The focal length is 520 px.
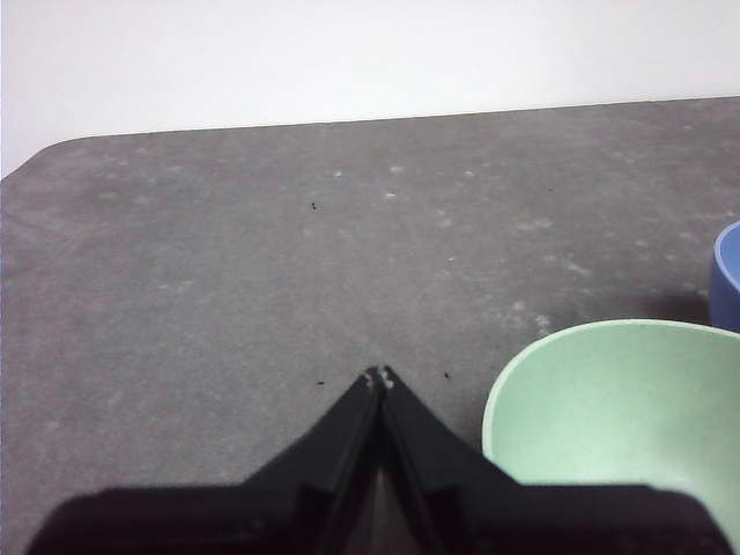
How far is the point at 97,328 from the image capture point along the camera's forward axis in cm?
36.0

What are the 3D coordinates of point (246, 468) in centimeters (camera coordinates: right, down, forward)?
(-6.5, 9.4, 26.0)

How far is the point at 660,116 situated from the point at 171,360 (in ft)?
2.361

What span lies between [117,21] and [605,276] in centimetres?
66.3

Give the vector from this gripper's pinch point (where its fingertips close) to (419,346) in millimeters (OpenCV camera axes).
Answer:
(26, 17, 202)

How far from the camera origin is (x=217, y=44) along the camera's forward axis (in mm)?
703

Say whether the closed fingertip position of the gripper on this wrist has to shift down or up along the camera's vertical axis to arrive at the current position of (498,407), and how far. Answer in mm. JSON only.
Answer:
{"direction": "down", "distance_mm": 20}

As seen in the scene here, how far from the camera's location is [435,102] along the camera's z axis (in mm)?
777

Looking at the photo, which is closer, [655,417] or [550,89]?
[655,417]

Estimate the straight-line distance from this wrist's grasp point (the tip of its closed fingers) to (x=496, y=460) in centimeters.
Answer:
6.6

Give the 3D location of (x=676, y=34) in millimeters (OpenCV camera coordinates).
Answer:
(435, -357, 768)

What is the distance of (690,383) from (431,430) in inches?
7.15

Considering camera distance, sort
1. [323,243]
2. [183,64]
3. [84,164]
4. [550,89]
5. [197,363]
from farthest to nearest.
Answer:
[550,89] > [183,64] > [84,164] > [323,243] > [197,363]

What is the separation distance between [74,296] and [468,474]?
1.303ft

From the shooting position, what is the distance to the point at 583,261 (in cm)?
41.6

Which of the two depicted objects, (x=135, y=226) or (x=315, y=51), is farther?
(x=315, y=51)

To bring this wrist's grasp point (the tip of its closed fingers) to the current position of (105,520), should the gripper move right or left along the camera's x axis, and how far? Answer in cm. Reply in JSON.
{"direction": "left", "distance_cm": 2.7}

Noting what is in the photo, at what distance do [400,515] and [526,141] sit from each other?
640 mm

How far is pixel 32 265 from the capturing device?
43.8 cm

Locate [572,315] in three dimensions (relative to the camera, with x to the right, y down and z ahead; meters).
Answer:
(0.132, 0.025, 0.357)

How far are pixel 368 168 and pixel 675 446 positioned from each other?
44.7cm

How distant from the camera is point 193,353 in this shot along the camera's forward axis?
0.336 metres

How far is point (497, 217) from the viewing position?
0.486 m

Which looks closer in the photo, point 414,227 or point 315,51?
point 414,227

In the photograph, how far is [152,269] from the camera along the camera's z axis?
426mm

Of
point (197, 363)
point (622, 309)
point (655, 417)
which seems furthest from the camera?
point (622, 309)

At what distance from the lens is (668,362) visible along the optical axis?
0.748ft
